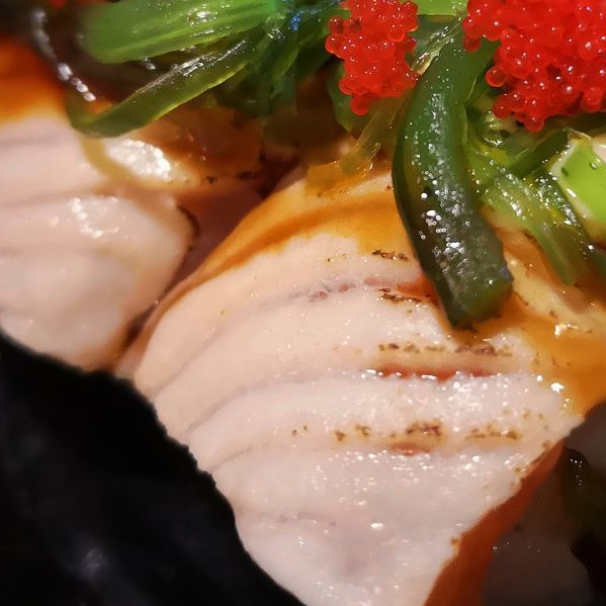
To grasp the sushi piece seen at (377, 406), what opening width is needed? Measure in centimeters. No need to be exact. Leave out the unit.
4
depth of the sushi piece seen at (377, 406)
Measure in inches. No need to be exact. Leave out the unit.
5
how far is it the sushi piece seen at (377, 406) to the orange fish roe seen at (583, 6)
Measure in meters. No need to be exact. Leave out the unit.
0.04
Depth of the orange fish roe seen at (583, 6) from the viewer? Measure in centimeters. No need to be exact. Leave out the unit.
12
